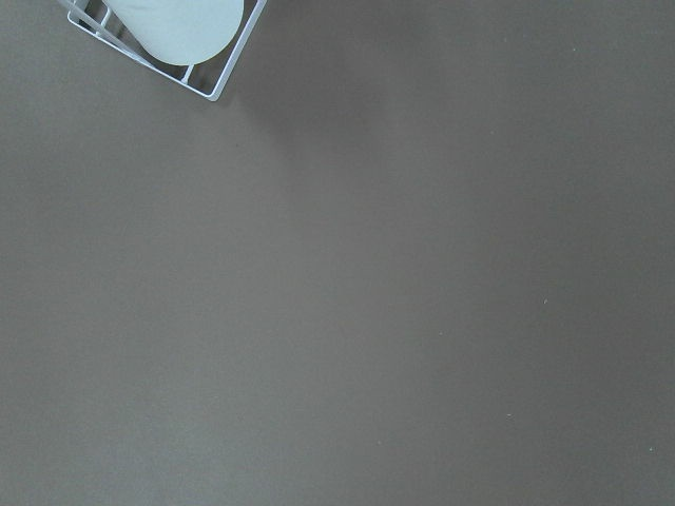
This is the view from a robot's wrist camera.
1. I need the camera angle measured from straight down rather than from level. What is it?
5 deg
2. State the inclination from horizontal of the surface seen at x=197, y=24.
75 deg
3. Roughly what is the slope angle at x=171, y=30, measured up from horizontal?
77 deg
